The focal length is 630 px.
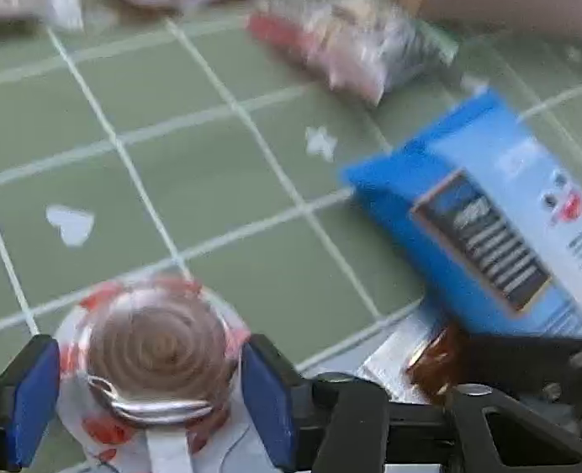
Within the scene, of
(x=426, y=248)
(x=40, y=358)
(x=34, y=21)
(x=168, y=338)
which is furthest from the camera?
(x=34, y=21)

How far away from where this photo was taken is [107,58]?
0.233 meters

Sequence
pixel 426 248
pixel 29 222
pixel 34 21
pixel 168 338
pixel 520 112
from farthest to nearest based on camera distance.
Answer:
pixel 520 112 > pixel 34 21 > pixel 426 248 > pixel 29 222 > pixel 168 338

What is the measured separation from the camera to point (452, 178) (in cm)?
21.3

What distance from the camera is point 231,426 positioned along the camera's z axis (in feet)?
0.552

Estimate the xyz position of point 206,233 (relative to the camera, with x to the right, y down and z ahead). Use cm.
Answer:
(-2.7, -0.1, 20.2)

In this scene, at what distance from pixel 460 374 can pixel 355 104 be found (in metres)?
0.118

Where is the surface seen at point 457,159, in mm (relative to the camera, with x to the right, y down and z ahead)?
(60, -26, 217)

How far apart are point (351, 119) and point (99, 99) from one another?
0.099m

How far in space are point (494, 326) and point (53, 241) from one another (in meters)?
0.141

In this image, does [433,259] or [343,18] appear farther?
[343,18]

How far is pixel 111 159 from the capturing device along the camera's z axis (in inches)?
8.13

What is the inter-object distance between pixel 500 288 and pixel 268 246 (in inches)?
3.07

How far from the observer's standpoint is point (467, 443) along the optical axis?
0.279 feet

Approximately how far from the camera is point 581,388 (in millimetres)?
149

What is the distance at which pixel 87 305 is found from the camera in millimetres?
173

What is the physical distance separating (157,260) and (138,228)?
1.3cm

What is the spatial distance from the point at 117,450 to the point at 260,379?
0.192ft

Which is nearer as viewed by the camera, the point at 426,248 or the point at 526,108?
the point at 426,248

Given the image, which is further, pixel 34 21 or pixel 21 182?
pixel 34 21

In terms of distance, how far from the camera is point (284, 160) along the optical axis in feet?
0.749

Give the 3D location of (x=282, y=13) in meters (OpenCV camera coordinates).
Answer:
(-0.001, -0.098, 0.269)

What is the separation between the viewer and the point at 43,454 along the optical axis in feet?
0.493
